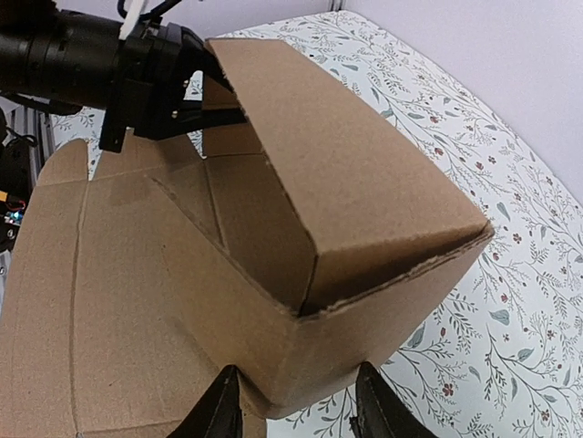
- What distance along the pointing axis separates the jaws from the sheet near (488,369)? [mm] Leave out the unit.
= 109
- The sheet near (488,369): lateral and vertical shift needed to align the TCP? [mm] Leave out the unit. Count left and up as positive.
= (-215, -176)
